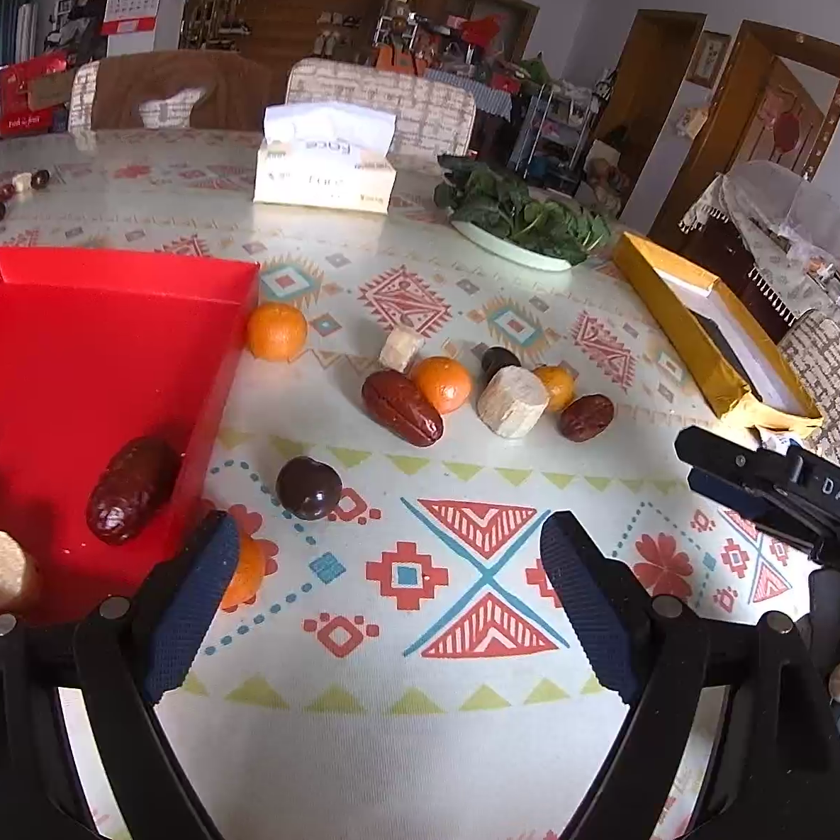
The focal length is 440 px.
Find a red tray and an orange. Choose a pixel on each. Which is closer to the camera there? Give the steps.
Red tray: at (56, 355), depth: about 21.0 cm
Orange: at (441, 381), depth: about 24.0 cm
Compare the depths: 21.0 < 24.0
Answer: red tray
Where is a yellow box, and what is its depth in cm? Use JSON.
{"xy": [654, 271], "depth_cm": 44.3}
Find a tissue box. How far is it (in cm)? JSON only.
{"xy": [315, 172], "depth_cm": 38.0}
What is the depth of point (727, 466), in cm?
16.0
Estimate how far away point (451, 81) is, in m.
2.239
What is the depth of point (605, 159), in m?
3.032
